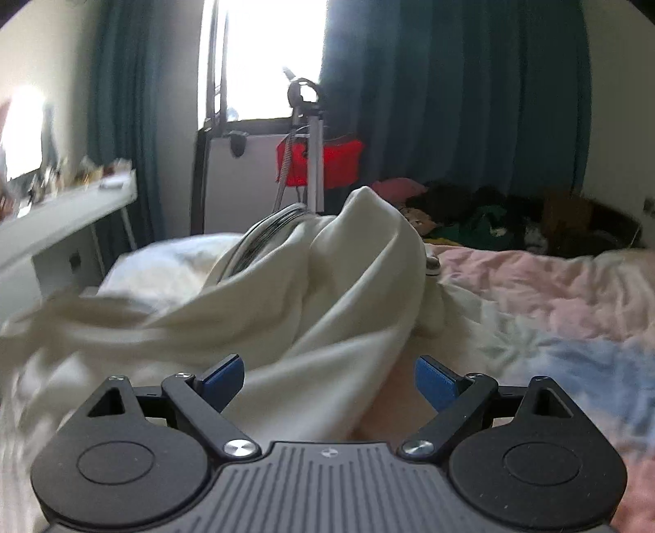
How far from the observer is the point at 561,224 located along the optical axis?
1.18 m

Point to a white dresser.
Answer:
(53, 217)

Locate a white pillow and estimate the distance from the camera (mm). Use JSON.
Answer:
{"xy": [163, 270], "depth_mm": 470}

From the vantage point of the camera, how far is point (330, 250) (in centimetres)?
33.9

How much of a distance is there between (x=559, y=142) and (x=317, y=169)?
151.4cm

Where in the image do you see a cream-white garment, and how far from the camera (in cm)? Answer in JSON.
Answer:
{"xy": [295, 294], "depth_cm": 31.9}

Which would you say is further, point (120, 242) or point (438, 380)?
point (120, 242)

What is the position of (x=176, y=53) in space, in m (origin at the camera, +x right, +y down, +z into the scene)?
(-0.933, -1.408, 1.266)

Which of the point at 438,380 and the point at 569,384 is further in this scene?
the point at 569,384

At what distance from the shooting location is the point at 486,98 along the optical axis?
128.4cm

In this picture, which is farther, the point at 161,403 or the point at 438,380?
the point at 438,380

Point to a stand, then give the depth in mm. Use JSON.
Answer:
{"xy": [319, 163], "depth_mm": 1090}

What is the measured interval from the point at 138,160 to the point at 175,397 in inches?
76.37

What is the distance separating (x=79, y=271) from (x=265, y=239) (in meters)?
1.71

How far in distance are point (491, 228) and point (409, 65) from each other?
958 mm

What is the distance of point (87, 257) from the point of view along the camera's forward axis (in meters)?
1.43

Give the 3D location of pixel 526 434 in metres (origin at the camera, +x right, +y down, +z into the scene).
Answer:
(0.048, 0.036, 0.057)

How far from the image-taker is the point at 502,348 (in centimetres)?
36.9

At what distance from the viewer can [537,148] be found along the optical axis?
1358mm

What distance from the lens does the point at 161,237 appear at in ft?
5.42

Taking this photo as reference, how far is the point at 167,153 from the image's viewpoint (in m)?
1.56
